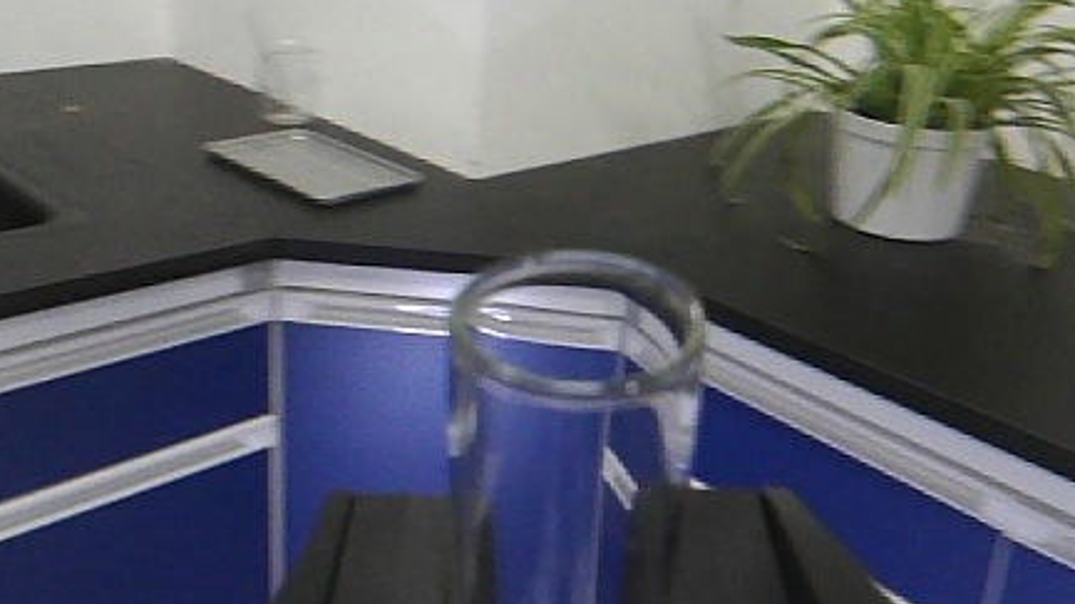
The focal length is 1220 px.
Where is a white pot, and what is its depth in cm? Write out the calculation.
Location: (929, 205)
Endpoints: (829, 169), (974, 190)
Size in the image = sqrt((974 - 829)**2 + (190 - 169)**2) = 147 px
Real size ~ 15.2 cm
Distance from the camera = focal length * real size / size in the image = 1220 * 15.2 / 147 = 126.1 cm
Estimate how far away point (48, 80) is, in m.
1.64
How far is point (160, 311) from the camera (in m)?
1.14
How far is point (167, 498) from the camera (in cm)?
120.6
